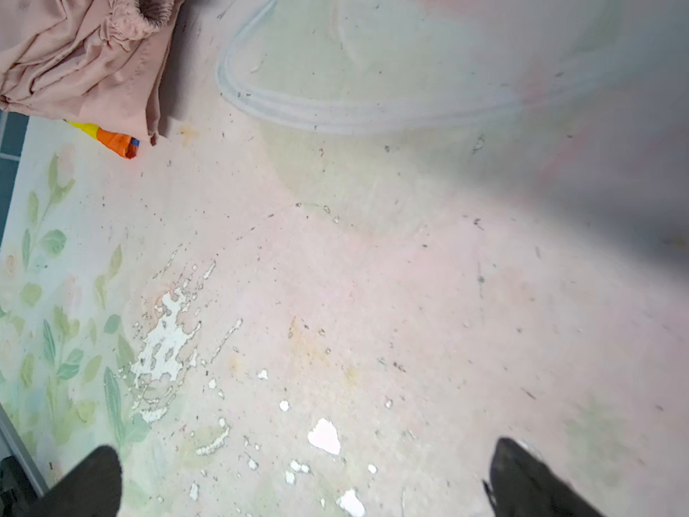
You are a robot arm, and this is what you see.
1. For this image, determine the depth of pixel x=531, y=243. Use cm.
18.7 centimetres from the camera.
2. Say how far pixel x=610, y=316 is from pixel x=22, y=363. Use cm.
About 54.0 centimetres.
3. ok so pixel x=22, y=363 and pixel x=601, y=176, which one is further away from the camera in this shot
Pixel x=22, y=363 is further.
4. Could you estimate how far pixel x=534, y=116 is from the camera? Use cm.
Close to 18.6 centimetres.
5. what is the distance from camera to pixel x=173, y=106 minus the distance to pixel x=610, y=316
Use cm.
I'd say 11.9 centimetres.
